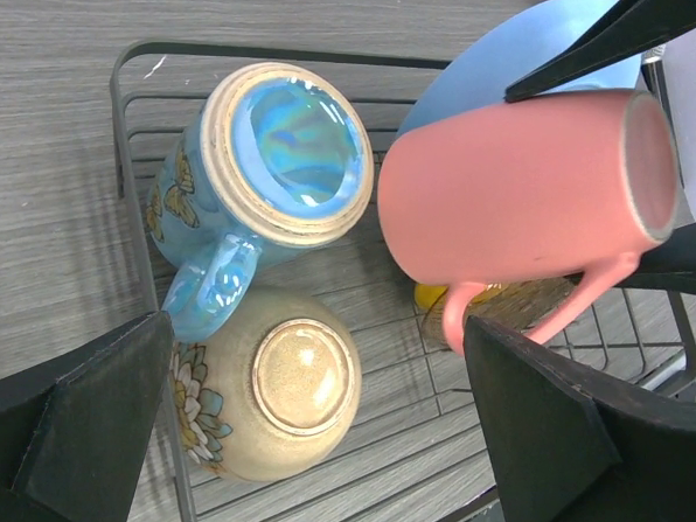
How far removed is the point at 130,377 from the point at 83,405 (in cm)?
2.2

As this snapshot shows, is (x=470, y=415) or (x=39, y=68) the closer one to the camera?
(x=39, y=68)

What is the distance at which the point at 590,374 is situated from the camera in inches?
3.80

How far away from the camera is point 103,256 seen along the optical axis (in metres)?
0.293

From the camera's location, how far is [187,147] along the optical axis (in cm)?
21.0

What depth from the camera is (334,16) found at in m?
0.431

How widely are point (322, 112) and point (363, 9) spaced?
27.7cm

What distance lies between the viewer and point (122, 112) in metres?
0.207

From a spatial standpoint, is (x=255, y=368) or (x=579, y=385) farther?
(x=255, y=368)

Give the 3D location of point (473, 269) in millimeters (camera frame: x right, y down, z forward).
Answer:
(53, 3, 218)

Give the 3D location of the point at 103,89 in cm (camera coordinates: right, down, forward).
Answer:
(-15.6, -11.0, 31.3)

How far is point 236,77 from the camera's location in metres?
0.207

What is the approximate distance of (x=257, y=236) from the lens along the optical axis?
20.7 cm

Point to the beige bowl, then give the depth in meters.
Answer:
(279, 381), 0.247 meters

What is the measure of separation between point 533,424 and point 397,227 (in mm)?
139

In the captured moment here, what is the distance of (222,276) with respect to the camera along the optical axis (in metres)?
0.209

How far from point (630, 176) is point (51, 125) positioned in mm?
302
